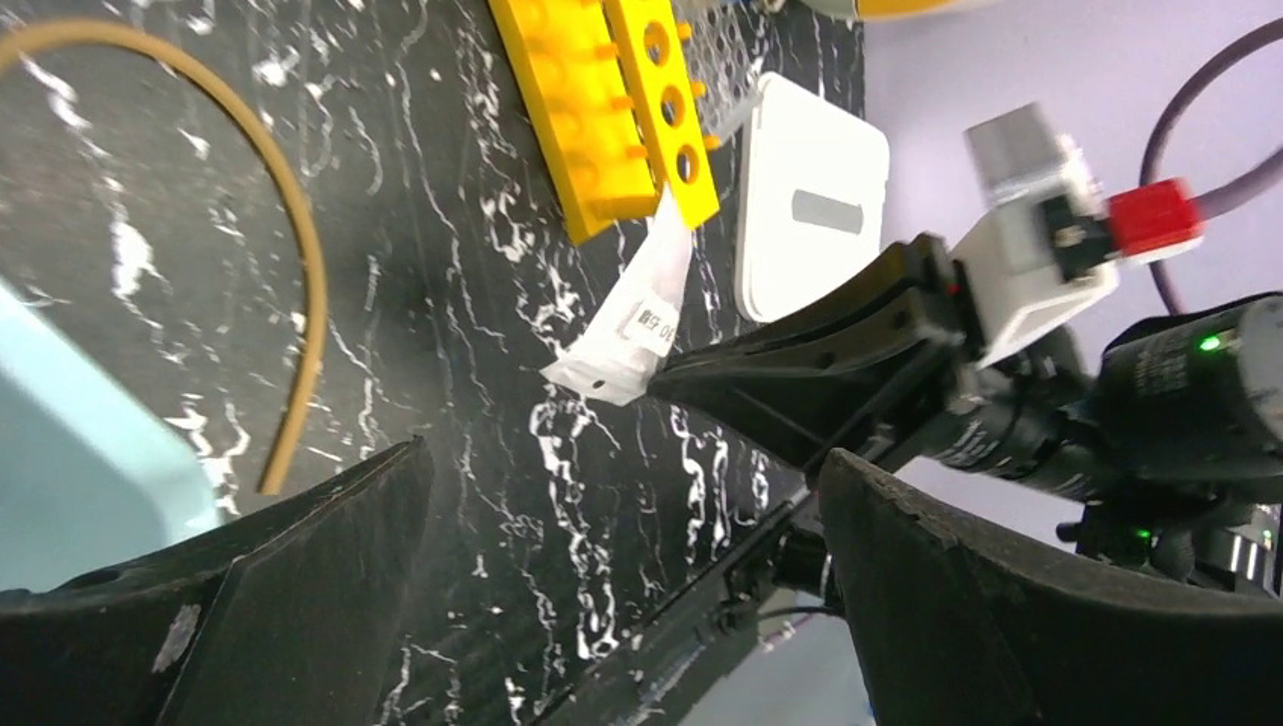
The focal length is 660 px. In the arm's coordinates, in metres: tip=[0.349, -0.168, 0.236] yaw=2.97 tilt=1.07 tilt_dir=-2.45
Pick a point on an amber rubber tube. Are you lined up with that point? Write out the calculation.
Amber rubber tube: pixel (34, 38)
Where the gripper would land, going straight down: (248, 359)
Offset right in the picture ≈ -0.059 m
Offset up in the picture ≈ 0.119 m
Picture right, in the arm's axes = (cos(yaw), sin(yaw)) = (cos(2.97), sin(2.97)) = (-0.985, 0.171)
Picture up, in the arm's axes = (-sin(yaw), cos(yaw)) = (-0.171, -0.985)
Move = offset right × picture right + offset up × picture up = -0.059 × (-0.985, 0.171) + 0.119 × (-0.171, -0.985) = (0.038, -0.127) m
Target = tip + move = (0.349, -0.168) + (0.038, -0.127) = (0.387, -0.295) m
Length of the move = √(0.038² + (-0.127)²) = 0.133 m
Lined up (within 0.02 m)? 0.133 ≥ 0.02, so no
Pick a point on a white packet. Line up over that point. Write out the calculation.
White packet: pixel (607, 363)
Where the gripper would land, going straight down: (248, 359)
Offset right in the picture ≈ 0.088 m
Offset up in the picture ≈ 0.002 m
Picture right, in the arm's axes = (cos(yaw), sin(yaw)) = (cos(2.97), sin(2.97)) = (-0.985, 0.171)
Picture up, in the arm's axes = (-sin(yaw), cos(yaw)) = (-0.171, -0.985)
Move = offset right × picture right + offset up × picture up = 0.088 × (-0.985, 0.171) + 0.002 × (-0.171, -0.985) = (-0.087, 0.013) m
Target = tip + move = (0.349, -0.168) + (-0.087, 0.013) = (0.262, -0.155) m
Length of the move = √((-0.087)² + 0.013²) = 0.088 m
Lined up already (within 0.02 m)? 0.088 ≥ 0.02, so no
